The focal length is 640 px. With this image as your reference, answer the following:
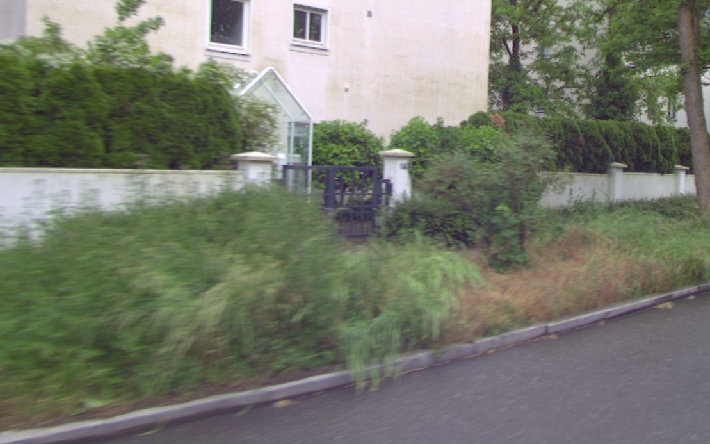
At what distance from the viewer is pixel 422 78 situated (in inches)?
659

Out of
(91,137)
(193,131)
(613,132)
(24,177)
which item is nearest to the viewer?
(24,177)

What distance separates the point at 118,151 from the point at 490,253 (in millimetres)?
4865

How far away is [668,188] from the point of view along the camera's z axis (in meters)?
17.6

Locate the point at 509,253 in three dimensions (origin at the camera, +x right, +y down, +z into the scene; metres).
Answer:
(1.70, 0.33, 6.88)

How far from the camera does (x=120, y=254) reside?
14.7ft

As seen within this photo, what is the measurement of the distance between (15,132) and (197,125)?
214 centimetres

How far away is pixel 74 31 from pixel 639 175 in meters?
13.9

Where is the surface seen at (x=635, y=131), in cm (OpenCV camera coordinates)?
(775, -237, 1680)

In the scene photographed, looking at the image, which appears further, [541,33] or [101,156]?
[541,33]

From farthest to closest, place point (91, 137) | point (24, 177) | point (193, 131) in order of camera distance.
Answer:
point (193, 131), point (91, 137), point (24, 177)

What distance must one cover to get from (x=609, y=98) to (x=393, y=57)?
9.60m

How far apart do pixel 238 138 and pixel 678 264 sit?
6252 millimetres

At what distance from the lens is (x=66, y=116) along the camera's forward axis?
797 centimetres

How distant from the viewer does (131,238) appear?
180 inches

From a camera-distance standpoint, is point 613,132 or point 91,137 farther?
point 613,132

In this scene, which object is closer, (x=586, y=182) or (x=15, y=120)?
(x=15, y=120)

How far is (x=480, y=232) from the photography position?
6.99 metres

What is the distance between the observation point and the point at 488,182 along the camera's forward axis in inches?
283

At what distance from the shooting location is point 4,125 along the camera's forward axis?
25.0ft

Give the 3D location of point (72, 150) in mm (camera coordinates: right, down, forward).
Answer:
(-3410, -851, 8020)

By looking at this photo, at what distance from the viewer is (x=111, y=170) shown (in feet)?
26.7

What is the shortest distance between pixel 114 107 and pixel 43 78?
0.84 metres
